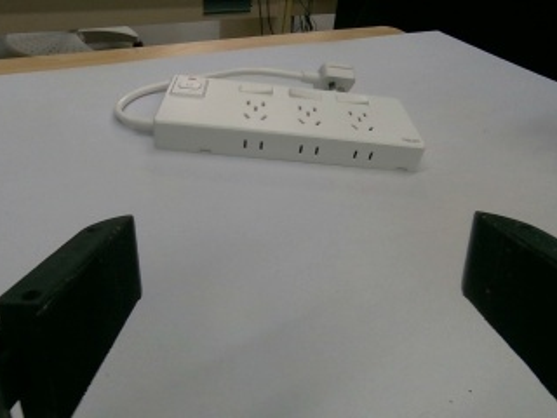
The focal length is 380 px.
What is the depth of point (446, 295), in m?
0.22
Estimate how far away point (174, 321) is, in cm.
18.6
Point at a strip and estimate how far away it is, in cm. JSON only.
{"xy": [288, 126], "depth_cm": 29.5}
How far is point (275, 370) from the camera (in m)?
0.17
